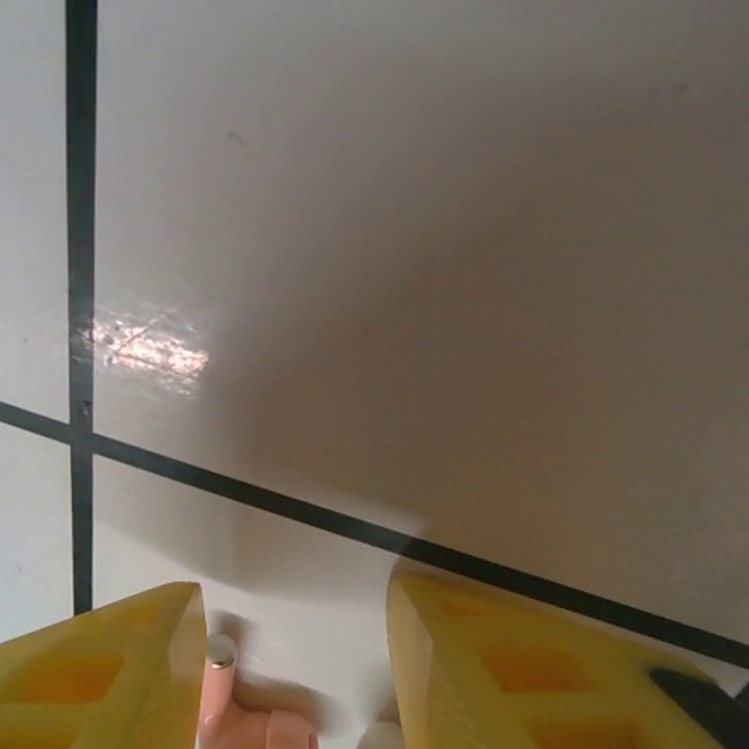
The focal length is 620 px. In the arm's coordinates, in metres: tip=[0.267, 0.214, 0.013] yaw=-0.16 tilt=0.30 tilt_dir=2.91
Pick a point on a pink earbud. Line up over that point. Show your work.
Pink earbud: at (245, 718)
Where the gripper would land: (303, 593)
Offset right in the image ~ -0.011 m
Offset up in the image ~ -0.031 m
Image right, in the arm's axes = (cos(yaw), sin(yaw)) = (cos(-0.16), sin(-0.16)) = (0.987, -0.159)
Image up, in the arm's axes = (-sin(yaw), cos(yaw)) = (0.159, 0.987)
Move = offset right * image right + offset up * image up = -0.011 * (0.987, -0.159) + (-0.031) * (0.159, 0.987) = (-0.016, -0.029) m
New position = tip + move = (0.267, 0.214) + (-0.016, -0.029) = (0.251, 0.185) m
Distance to move = sqrt((-0.016)**2 + (-0.029)**2) = 0.033 m
Lined up before moving (within 0.02 m)? 0.033 >= 0.02, so no
